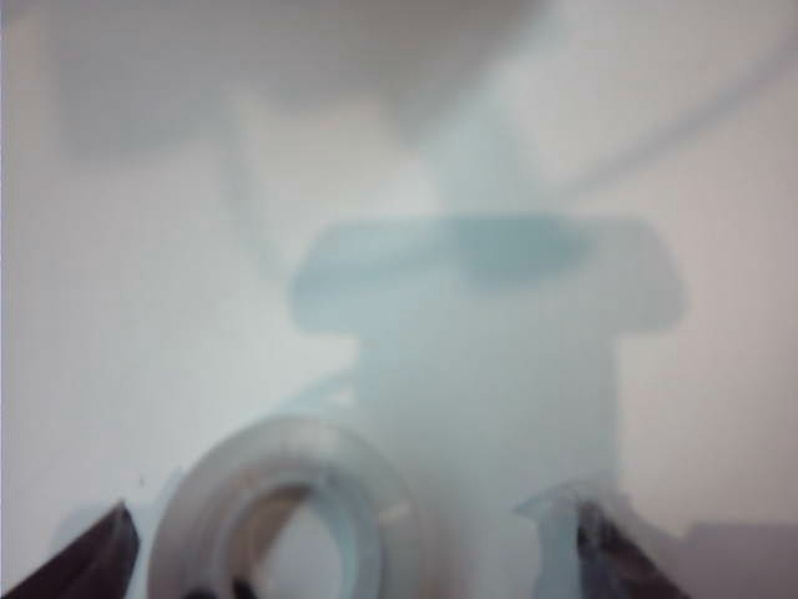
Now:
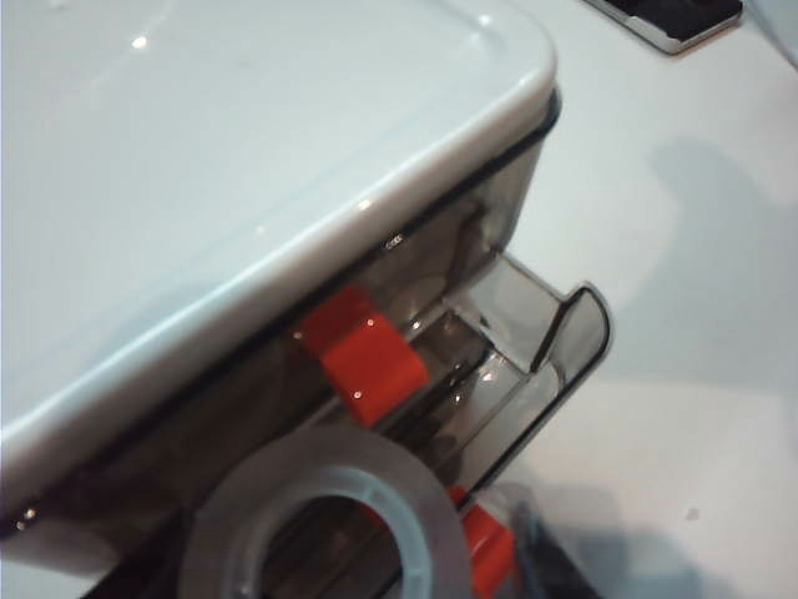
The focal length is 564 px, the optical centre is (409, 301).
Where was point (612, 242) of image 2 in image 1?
out of view
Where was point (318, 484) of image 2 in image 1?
moved
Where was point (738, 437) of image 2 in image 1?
out of view
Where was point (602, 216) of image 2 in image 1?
out of view
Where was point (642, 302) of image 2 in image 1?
out of view
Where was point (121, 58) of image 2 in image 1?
out of view
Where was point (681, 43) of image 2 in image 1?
out of view
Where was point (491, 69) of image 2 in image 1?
out of view
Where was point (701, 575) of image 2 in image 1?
out of view
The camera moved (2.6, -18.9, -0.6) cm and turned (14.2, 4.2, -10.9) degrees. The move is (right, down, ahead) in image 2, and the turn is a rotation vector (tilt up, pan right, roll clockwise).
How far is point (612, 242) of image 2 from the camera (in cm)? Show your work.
Same point in image 1: out of view, so can't triangulate
Depth by eye ≈ 28.3 cm
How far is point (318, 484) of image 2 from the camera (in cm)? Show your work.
Same point in image 1: it moved, so can't triangulate
Depth by eye ≈ 9.7 cm
